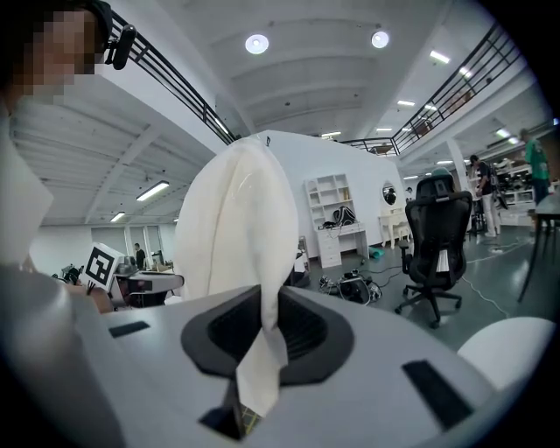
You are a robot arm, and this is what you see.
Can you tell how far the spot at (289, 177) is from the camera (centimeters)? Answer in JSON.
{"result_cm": 293.1}
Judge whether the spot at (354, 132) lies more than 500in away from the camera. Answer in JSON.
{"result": false}
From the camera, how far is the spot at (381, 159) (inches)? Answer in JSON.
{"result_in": 101.6}
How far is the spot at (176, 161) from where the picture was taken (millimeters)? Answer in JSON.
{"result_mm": 1928}
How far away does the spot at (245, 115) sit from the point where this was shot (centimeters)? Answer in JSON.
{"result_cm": 393.2}
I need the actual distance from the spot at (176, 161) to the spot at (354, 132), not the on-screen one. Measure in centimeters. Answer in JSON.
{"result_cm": 790.9}
